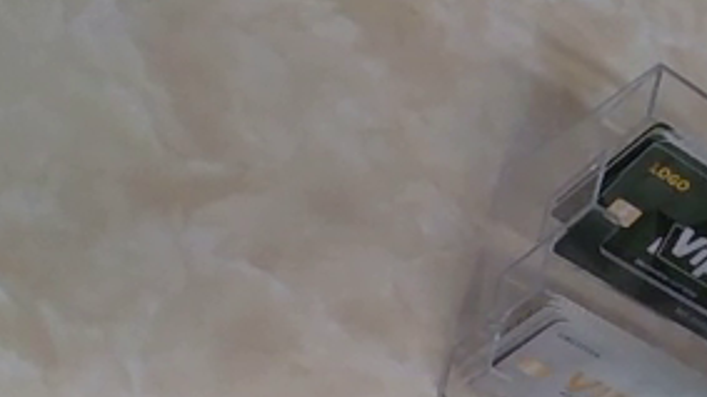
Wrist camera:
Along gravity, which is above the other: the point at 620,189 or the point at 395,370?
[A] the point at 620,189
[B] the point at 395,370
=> A
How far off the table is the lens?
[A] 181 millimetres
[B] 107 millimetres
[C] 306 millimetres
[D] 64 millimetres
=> C
